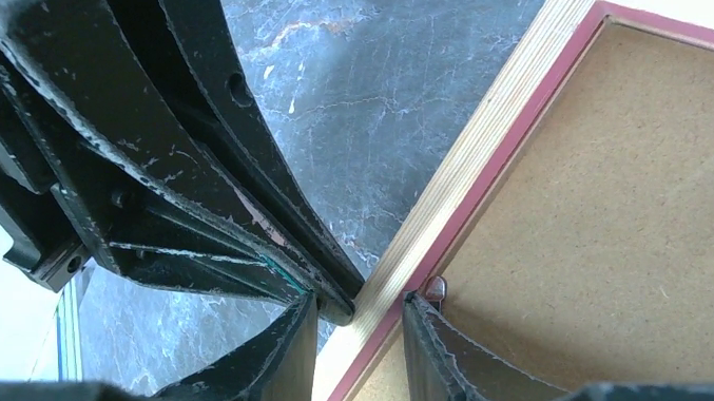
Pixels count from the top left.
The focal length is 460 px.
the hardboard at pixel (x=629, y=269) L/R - right
